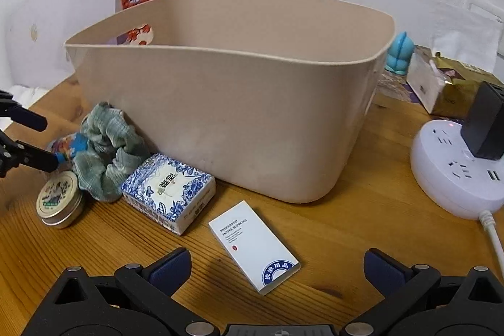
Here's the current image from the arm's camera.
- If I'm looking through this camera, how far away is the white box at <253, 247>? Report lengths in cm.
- That's 16.2 cm.
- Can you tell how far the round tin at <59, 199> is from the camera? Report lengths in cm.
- 16.9 cm or so.
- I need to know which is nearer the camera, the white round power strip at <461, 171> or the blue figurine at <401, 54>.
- That's the white round power strip.
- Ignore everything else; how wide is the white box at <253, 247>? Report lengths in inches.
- Close to 1.2 in.
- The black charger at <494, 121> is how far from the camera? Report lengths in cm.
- Around 17.2 cm.
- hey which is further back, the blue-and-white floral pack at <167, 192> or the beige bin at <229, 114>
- The blue-and-white floral pack is the more distant one.
